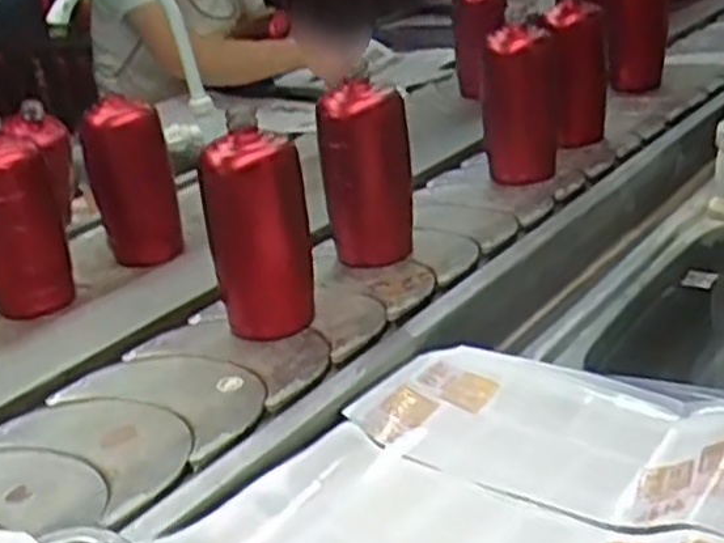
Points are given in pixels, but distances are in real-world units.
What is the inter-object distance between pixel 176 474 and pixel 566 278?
1.644 ft

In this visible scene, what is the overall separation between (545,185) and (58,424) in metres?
0.65

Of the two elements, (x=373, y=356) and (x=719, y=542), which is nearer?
(x=719, y=542)

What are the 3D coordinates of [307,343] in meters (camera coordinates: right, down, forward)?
(-0.047, 0.061, 0.786)

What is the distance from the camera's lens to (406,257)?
36.75 inches

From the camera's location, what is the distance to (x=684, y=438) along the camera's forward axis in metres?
0.60

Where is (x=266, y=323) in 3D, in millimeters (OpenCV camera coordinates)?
(-83, 45, 800)

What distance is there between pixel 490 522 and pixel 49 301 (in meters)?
0.53

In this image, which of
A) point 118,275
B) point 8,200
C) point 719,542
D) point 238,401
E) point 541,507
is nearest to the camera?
point 719,542

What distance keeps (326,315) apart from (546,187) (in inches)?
15.56

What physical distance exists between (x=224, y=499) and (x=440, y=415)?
0.573 ft

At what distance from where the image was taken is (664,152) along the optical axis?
1.15 metres

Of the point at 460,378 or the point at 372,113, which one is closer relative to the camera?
the point at 460,378

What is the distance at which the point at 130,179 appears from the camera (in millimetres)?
967

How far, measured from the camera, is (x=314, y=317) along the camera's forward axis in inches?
32.44

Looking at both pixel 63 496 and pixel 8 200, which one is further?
pixel 8 200

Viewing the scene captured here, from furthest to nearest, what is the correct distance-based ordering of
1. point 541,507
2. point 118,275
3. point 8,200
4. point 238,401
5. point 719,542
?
point 118,275 → point 8,200 → point 238,401 → point 541,507 → point 719,542

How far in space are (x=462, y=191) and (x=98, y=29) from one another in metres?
1.18

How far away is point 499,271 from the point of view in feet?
2.65

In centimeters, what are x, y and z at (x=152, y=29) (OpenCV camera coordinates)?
(-41.8, -48.3, 184.4)

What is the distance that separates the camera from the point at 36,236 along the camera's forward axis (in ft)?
2.86

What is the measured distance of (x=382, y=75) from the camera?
7.034ft

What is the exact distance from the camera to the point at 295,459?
0.61 m
